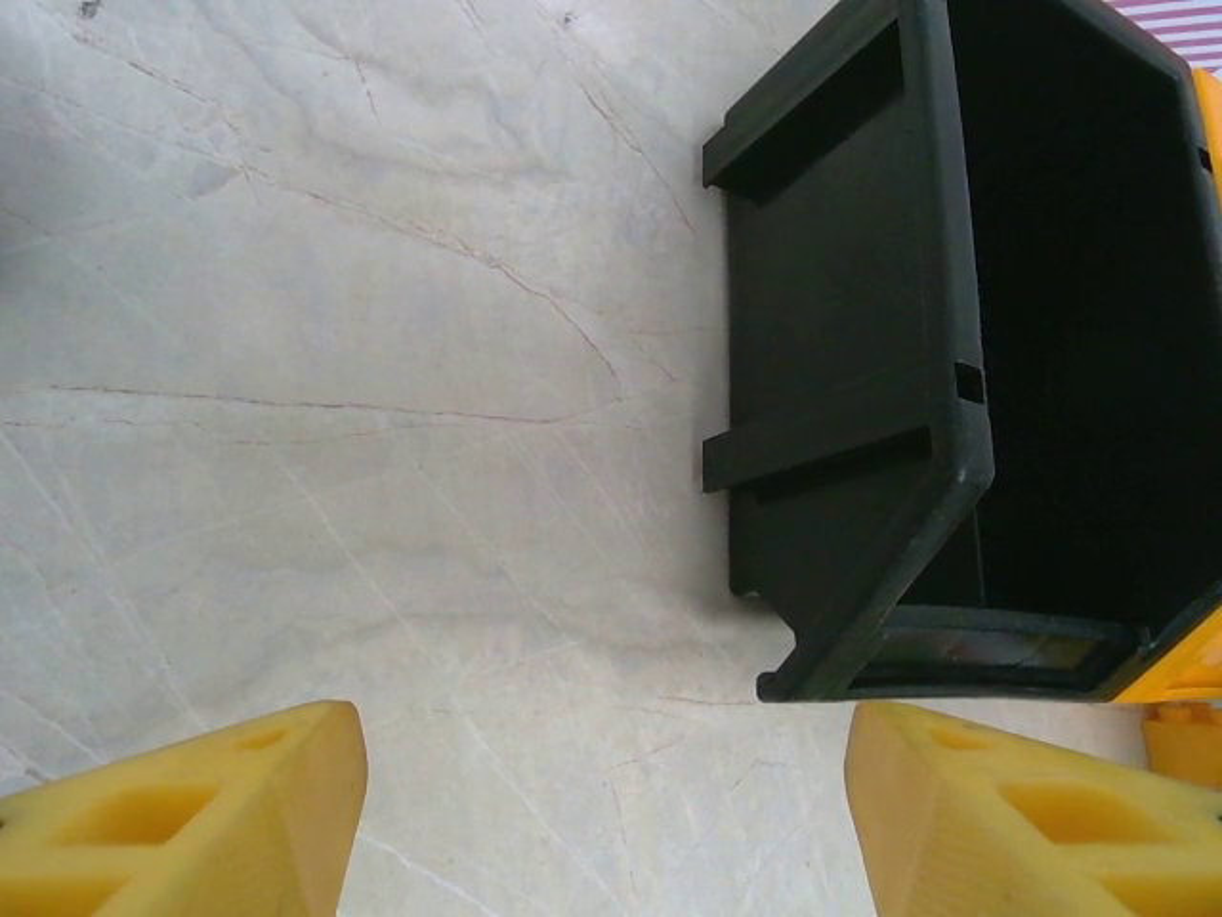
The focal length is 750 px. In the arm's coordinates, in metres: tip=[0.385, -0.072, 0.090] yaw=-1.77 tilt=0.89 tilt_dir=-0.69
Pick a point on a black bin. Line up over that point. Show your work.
Black bin: pixel (841, 383)
Spot straight below the gripper: (429, 727)
Error right in the picture ≈ 0.072 m
Error up in the picture ≈ 0.072 m
Picture right, in the arm's axes = (cos(yaw), sin(yaw)) = (cos(-1.77), sin(-1.77)) = (-0.198, -0.980)
Picture up, in the arm's axes = (-sin(yaw), cos(yaw)) = (0.980, -0.198)
Move = error right × picture right + error up × picture up = 0.072 × (-0.198, -0.980) + 0.072 × (0.980, -0.198) = (0.056, -0.085) m
New position = tip + move = (0.385, -0.072) + (0.056, -0.085) = (0.441, -0.157) m
Length of the move = √(0.056² + (-0.085)²) = 0.102 m
Lined up before moving (within 0.02 m)? 0.102 ≥ 0.02, so no
